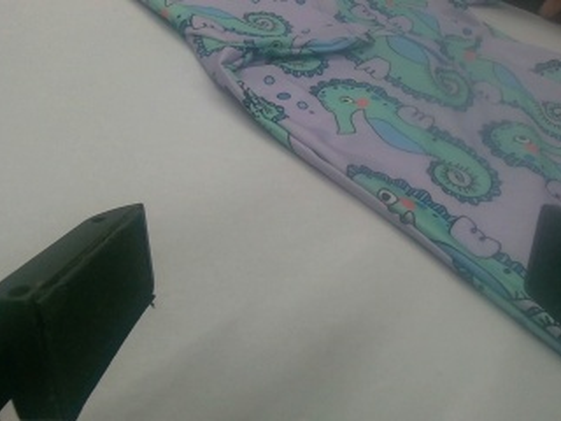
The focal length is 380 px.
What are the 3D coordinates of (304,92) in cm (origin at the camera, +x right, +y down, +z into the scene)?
(1.5, -7.2, 23.0)

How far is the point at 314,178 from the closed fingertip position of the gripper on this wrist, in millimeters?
73

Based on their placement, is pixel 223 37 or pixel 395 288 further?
pixel 223 37

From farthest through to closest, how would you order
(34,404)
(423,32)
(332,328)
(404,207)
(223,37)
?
(423,32) → (223,37) → (404,207) → (332,328) → (34,404)

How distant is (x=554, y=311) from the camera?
8.1 centimetres

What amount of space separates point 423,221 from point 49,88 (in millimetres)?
199

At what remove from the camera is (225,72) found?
209 mm

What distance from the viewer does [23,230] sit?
0.473 ft

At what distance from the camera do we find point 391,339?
0.438 ft

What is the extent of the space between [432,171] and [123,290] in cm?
16.3

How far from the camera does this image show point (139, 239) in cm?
8.6

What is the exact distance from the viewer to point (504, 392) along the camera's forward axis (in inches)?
4.93

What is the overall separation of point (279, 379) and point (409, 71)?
0.21 metres

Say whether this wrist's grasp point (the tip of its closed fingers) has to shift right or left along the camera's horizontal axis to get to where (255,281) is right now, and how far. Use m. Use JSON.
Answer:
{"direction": "left", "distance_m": 0.024}

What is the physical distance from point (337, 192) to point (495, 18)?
34.6 cm

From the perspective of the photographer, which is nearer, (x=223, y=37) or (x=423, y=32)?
(x=223, y=37)

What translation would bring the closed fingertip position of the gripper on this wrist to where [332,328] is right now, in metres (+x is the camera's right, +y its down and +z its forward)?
(0.003, 0.040, 0.023)

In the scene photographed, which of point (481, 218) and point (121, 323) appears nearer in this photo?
point (121, 323)

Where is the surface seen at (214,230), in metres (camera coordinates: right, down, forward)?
(-0.026, 0.008, 0.156)

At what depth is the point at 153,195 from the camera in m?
0.16

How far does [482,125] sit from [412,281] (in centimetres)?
13.4

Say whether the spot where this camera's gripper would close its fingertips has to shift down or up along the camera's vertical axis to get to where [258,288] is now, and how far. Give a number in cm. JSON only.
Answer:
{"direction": "down", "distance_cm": 2.7}

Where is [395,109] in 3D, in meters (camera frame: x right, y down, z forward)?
(0.069, -0.060, 0.225)

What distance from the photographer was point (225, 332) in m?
0.13

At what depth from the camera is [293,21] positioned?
0.959 feet

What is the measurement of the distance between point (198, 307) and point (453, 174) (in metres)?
0.14

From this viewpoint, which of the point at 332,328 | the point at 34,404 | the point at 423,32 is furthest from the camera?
the point at 423,32
